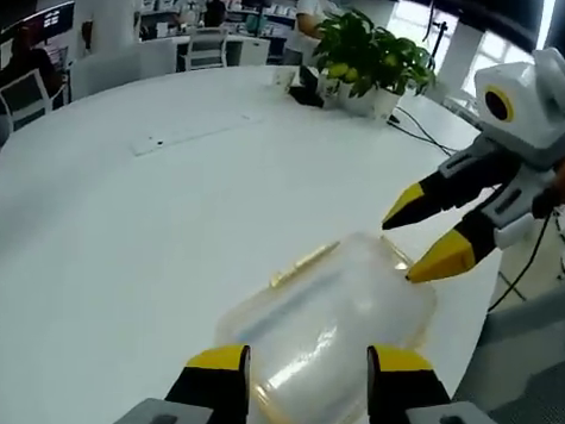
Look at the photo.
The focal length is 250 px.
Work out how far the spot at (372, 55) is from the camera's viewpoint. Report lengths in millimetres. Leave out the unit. 566
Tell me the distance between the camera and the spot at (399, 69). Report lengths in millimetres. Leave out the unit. 569
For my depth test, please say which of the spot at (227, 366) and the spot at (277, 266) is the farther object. spot at (277, 266)
